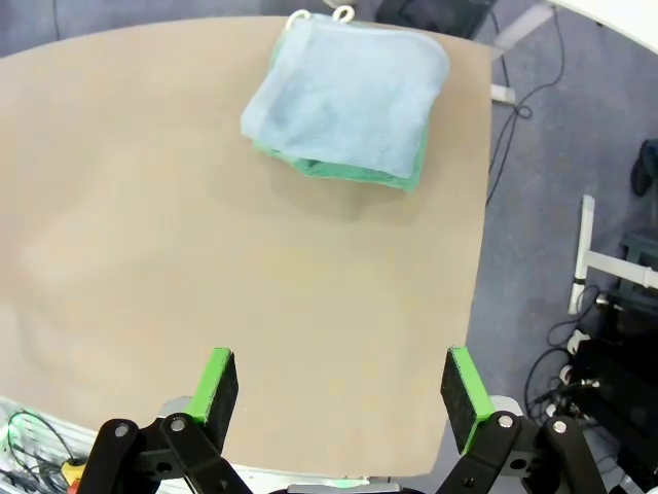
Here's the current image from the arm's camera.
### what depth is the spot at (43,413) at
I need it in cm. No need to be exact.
46 cm.

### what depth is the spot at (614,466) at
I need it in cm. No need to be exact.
150 cm.

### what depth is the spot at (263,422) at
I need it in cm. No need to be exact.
46 cm.

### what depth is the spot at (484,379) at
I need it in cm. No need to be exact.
141 cm.

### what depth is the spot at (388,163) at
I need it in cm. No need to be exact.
37 cm.

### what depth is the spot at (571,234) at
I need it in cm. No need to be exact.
132 cm.

